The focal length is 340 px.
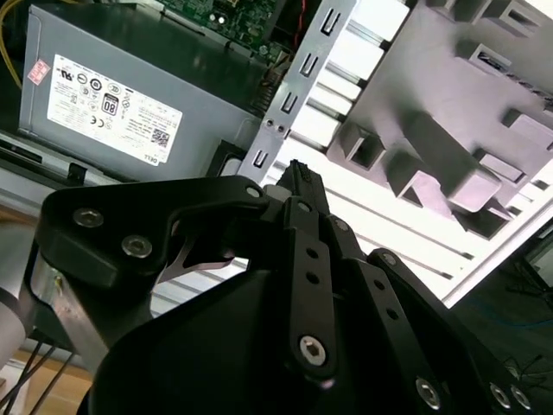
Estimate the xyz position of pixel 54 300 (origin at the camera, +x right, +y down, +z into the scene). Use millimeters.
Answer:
(-51, 22, 79)

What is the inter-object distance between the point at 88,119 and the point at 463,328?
0.224 metres

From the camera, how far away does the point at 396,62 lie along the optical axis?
1.061ft

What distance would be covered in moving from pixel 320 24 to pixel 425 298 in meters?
0.133

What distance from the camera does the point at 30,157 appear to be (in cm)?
21.7

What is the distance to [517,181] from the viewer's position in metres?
0.367

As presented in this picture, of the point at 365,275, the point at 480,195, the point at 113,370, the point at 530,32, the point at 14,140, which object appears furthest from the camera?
the point at 530,32

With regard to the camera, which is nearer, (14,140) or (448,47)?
(14,140)

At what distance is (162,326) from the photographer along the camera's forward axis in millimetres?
65

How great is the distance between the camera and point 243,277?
87 mm

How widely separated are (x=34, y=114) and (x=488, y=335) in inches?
79.46

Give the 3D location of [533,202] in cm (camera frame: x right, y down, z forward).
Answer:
(30.5, -0.2, 40.0)

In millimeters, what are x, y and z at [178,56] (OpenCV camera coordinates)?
(-88, -135, 310)

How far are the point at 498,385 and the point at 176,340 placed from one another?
3.04 inches

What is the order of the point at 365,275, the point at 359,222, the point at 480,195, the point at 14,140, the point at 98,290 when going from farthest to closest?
the point at 359,222, the point at 480,195, the point at 14,140, the point at 365,275, the point at 98,290

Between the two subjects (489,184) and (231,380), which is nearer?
(231,380)

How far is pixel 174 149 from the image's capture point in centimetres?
21.9

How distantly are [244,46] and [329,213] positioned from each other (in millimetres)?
241

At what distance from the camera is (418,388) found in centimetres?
6.6

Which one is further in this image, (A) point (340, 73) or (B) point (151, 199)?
(A) point (340, 73)

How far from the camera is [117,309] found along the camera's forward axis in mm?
73

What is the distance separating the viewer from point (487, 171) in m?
0.234

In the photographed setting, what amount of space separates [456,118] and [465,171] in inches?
5.49
